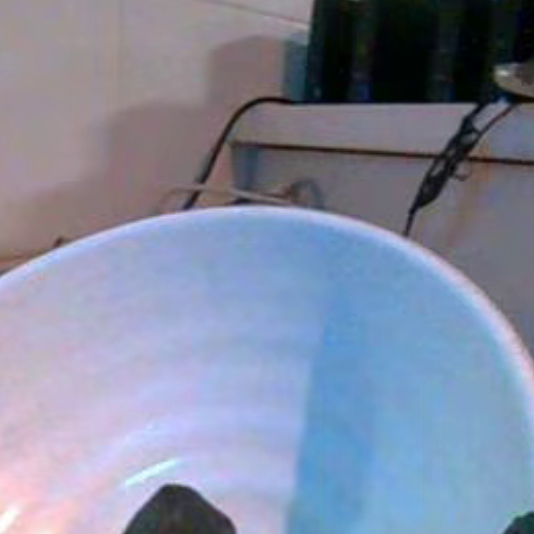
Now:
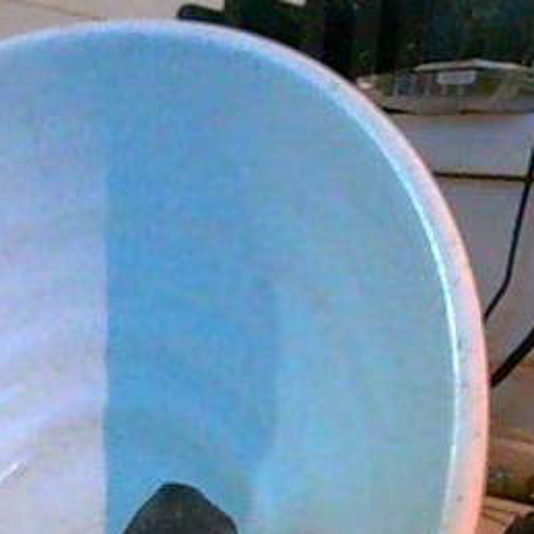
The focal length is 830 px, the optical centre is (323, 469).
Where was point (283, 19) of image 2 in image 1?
[421, 10]
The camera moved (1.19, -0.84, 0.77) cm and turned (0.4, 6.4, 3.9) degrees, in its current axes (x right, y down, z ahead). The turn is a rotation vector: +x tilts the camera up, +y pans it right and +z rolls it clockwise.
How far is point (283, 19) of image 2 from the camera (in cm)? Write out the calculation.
Match in image 1: (421, 10)
Lens distortion: small
With the camera's turn undone = (421, 10) rotated by (-0.4, -6.4, -3.9) degrees = (297, 17)
Parallax in x = 297 − 283 = 14 px
Pixels from centre = 297 − 323 = -26 px
Depth = (focal length × move right − pixels from centre × move ahead) ÷ parallax = (830 × 1.19 − (-26) × 0.77) ÷ 14 = (987.7 − (-20.02)) ÷ 14 = 1007.72 ÷ 14 = 72.0 cm
